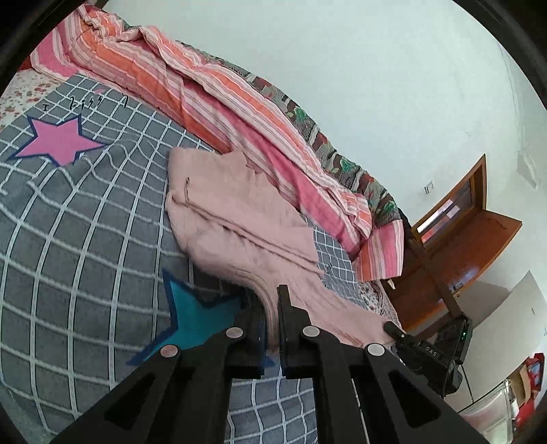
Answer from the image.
the point at <427, 341> depth value (centimetres) = 21
the point at <245, 142> vs the point at <213, 247> depth delta (centimetres) = 23
the point at <298, 212> camera range (centimetres) = 67
the point at <293, 236> depth (from camera) (centimetres) = 50
